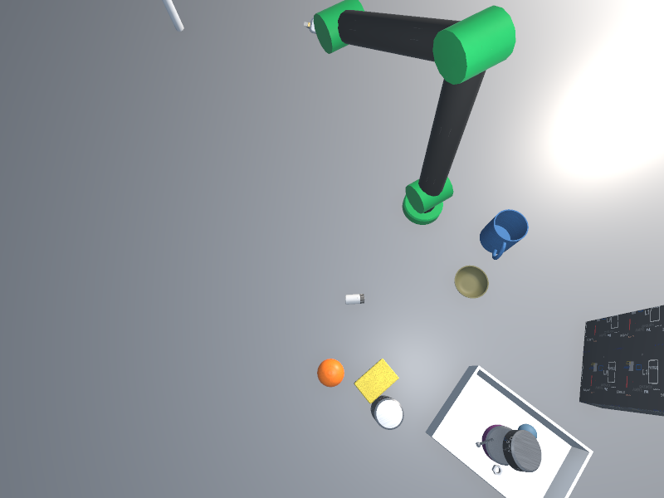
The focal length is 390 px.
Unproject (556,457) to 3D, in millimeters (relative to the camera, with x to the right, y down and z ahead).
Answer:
(540, 502, 947)

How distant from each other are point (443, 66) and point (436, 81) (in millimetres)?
700

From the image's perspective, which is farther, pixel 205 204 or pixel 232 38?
pixel 232 38

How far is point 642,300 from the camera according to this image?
1059 millimetres

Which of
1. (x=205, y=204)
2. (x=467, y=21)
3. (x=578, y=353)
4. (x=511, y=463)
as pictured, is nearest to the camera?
(x=467, y=21)

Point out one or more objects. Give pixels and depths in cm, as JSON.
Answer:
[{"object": "bowl", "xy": [471, 281], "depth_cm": 108.1}, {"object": "mug", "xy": [507, 228], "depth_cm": 111.4}, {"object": "can", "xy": [521, 451], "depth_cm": 87.3}]

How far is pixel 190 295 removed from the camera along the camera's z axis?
1.091 metres

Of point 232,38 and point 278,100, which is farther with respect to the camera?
point 232,38

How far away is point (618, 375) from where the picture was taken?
86.9 centimetres

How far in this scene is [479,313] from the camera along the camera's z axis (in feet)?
3.472

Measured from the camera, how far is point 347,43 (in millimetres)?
868

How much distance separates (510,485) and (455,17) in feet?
4.696

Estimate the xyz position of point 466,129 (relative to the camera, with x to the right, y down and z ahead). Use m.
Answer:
(0.422, -0.372, 1.231)

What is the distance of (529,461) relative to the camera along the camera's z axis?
0.870 metres

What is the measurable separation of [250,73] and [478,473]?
1.316 m

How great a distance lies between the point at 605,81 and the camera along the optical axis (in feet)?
4.178

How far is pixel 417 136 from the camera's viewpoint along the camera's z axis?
1228 mm

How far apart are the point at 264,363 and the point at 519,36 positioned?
134.1 centimetres
